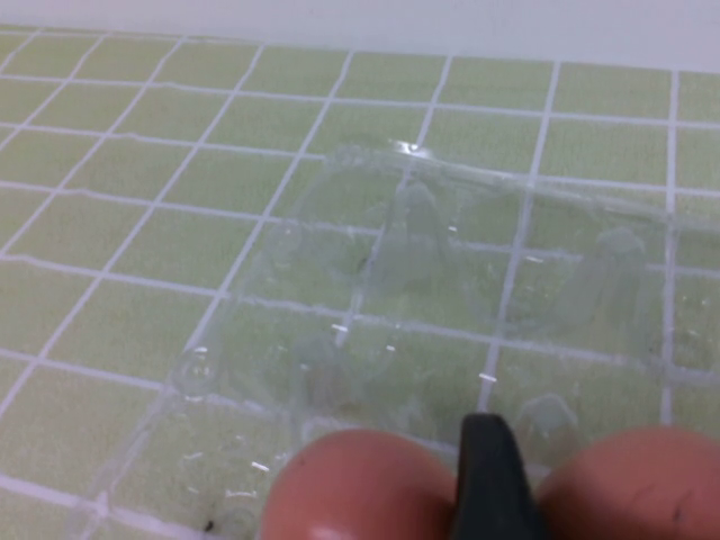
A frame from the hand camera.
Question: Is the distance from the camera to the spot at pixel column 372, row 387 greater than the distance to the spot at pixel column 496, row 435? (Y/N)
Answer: Y.

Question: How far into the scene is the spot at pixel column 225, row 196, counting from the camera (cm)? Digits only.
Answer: 27.6

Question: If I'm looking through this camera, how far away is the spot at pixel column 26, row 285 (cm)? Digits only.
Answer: 25.5

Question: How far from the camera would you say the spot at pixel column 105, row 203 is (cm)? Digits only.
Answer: 28.1

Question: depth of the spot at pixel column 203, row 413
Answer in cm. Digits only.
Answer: 21.0

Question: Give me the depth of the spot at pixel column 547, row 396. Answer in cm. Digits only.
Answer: 19.8

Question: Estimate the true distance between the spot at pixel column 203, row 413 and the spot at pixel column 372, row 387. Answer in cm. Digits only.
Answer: 5.3

